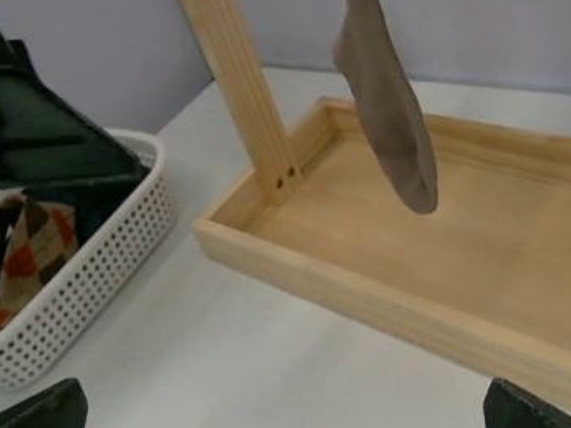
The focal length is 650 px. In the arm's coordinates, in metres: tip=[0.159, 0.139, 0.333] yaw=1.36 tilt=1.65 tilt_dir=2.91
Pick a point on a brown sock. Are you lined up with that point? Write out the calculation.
Brown sock: pixel (362, 55)
Where the gripper would land if it went straight down: below the picture
Gap right in the picture ≈ 0.023 m
Gap up in the picture ≈ 0.331 m
Picture right, in the arm's axes = (cos(yaw), sin(yaw)) = (cos(1.36), sin(1.36)) = (0.209, 0.978)
Picture up, in the arm's axes = (-sin(yaw), cos(yaw)) = (-0.978, 0.209)
Move = gap right * picture right + gap up * picture up = 0.023 * (0.209, 0.978) + 0.331 * (-0.978, 0.209) = (-0.319, 0.092) m
New position = tip + move = (0.159, 0.139) + (-0.319, 0.092) = (-0.160, 0.231) m
Distance to move = sqrt((-0.319)^2 + 0.092^2) = 0.332 m
Lined up (within 0.02 m)? 0.332 >= 0.02, so no
